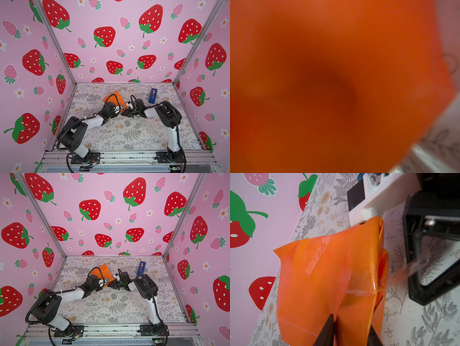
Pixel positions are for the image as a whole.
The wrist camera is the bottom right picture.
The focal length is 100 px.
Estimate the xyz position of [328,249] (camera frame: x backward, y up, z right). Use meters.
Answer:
(-0.127, 0.011, -0.021)

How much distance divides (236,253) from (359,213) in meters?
0.403

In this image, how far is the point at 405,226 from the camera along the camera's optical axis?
8.0 centimetres

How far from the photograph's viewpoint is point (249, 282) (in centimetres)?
34.8

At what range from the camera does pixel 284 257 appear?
0.182 meters

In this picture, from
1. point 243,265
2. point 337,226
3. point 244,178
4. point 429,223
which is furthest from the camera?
point 243,265

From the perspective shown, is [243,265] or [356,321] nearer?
[356,321]

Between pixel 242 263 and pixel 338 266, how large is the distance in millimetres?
386

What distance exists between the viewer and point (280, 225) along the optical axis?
36.9cm

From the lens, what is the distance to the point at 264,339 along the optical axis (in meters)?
0.330

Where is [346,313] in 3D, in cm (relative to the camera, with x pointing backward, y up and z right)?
(-7.9, -4.1, 0.1)

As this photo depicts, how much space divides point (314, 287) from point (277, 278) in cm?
33.8

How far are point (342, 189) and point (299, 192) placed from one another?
0.710 ft

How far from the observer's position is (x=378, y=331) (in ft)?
0.375

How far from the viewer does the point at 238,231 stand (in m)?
0.303

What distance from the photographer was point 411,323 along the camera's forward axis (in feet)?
0.371

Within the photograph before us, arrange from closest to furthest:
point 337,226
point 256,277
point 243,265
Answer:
point 337,226
point 243,265
point 256,277

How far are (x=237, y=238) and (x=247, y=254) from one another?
0.165ft

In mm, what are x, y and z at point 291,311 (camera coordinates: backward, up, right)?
(-144, -72, -78)

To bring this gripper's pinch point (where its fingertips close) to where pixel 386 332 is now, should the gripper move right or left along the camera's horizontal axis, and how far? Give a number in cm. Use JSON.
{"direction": "right", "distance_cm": 5.2}

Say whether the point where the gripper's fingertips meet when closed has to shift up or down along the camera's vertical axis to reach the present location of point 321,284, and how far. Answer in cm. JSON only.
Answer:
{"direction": "up", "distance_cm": 2.5}

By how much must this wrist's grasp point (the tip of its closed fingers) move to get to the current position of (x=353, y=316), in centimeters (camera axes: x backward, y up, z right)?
(1.9, 1.2, 0.2)

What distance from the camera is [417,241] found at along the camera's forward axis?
0.262 ft

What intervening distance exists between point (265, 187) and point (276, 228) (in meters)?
0.114

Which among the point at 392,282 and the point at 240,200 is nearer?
the point at 392,282

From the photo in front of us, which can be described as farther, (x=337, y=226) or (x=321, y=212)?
(x=321, y=212)

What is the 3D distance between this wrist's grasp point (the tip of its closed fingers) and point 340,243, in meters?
0.074
